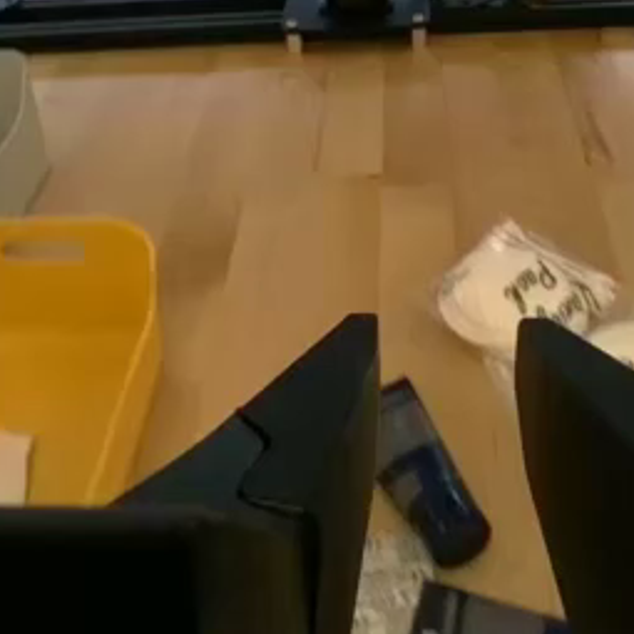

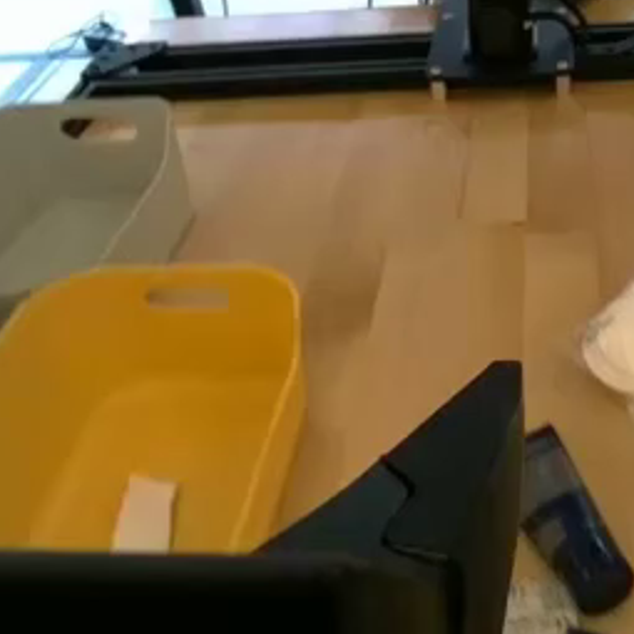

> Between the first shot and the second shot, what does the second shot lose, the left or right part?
Right.
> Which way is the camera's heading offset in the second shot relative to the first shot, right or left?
Left.
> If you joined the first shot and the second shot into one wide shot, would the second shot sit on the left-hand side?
Yes.
